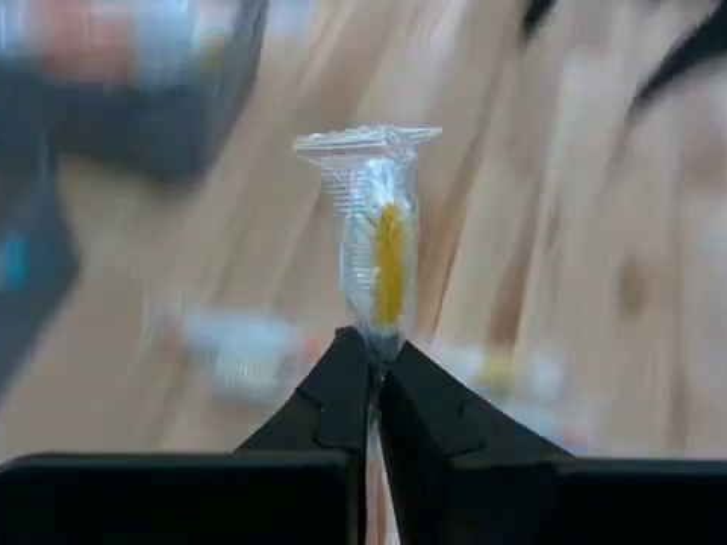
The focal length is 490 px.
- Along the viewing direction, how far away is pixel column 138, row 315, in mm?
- It's roughly 234 millimeters from the lens.
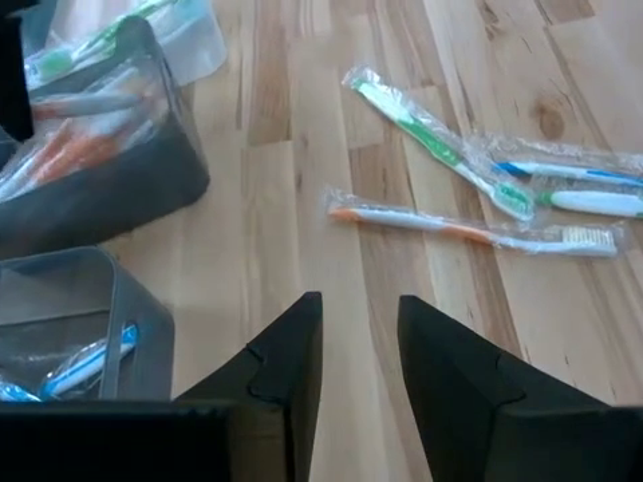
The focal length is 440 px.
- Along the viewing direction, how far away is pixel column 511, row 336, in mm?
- It's roughly 263 millimeters from the lens.
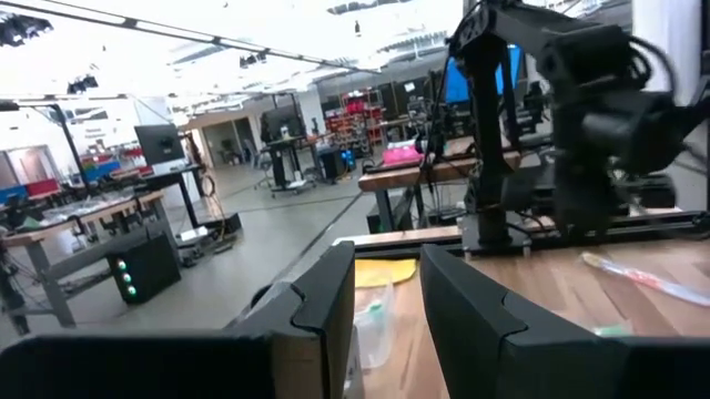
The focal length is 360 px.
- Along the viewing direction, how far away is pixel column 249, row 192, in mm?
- It's roughly 6488 millimeters from the lens.
